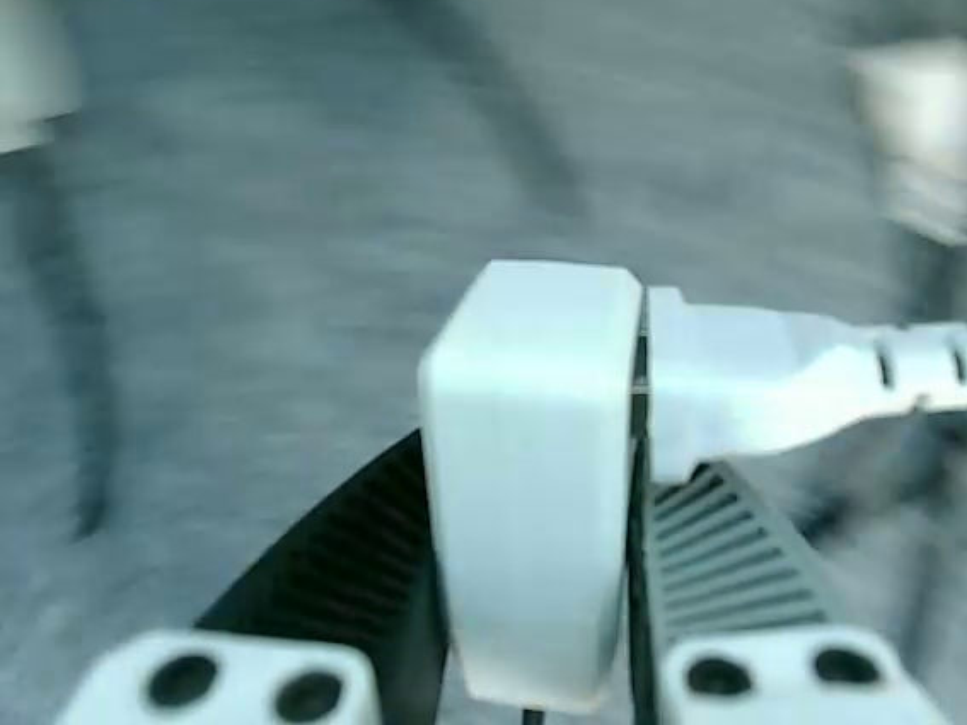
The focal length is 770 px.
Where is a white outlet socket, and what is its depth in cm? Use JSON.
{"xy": [527, 468], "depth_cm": 9.2}
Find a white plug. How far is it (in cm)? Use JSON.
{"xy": [802, 386], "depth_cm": 9.6}
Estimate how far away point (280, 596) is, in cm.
8.5
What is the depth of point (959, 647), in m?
0.212
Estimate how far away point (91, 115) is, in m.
0.200
